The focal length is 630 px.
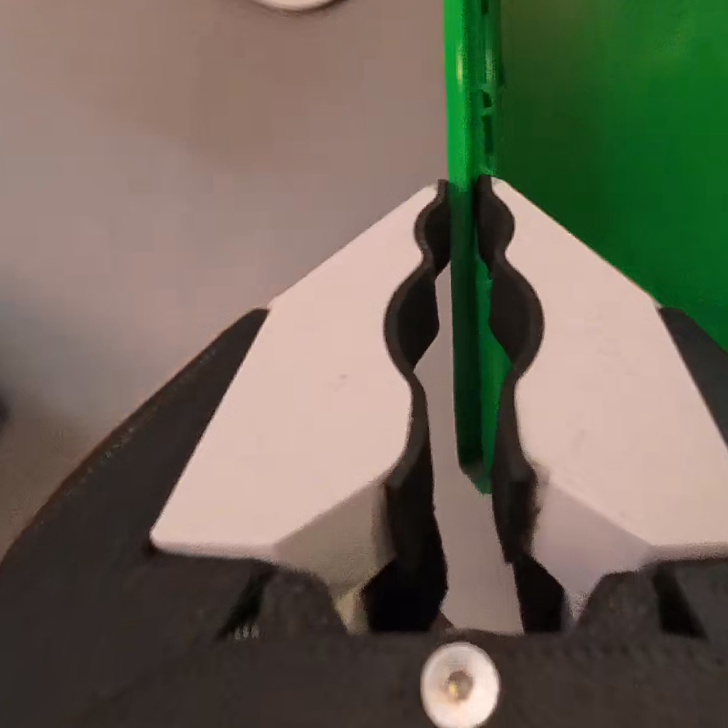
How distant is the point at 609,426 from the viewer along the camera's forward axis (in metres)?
0.074

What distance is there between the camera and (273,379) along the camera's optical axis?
0.285ft

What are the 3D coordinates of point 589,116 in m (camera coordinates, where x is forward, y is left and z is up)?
(0.214, -0.086, 0.094)

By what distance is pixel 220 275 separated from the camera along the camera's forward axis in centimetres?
25.0

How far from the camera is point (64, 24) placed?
0.881ft

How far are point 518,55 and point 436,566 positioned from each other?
19.0cm

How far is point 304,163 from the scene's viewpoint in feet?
0.799

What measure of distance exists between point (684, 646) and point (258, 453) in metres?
0.048

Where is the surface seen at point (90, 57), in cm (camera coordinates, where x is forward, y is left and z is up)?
(26.5, 11.3, 13.1)

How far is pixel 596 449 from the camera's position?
7.2cm

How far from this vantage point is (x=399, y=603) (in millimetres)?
230

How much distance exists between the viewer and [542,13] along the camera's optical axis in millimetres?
217

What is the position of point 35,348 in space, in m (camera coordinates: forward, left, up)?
(0.264, 0.121, 0.010)

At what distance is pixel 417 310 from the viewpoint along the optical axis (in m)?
0.102
